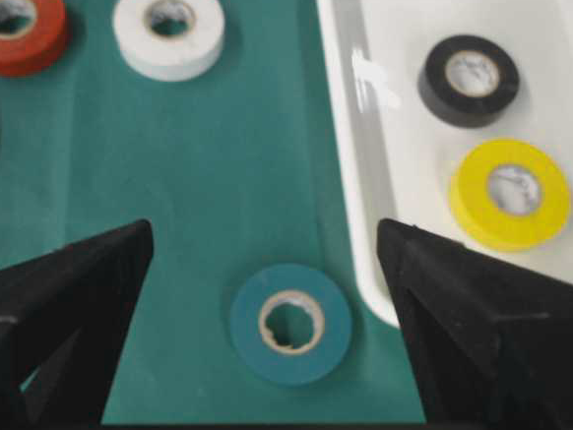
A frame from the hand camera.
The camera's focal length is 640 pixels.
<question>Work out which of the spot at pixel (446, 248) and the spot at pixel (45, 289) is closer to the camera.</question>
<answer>The spot at pixel (45, 289)</answer>
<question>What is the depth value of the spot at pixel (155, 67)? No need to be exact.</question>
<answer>43 centimeters</answer>
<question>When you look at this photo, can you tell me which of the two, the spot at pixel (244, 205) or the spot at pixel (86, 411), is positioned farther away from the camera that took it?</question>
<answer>The spot at pixel (244, 205)</answer>
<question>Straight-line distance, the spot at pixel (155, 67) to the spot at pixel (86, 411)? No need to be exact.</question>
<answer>34 centimeters</answer>
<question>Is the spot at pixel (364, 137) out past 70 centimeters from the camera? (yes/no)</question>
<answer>No</answer>
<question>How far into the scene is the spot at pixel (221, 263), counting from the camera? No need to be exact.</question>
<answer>39 centimeters</answer>
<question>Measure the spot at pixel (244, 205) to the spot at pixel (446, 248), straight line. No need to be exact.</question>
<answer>29 centimeters</answer>
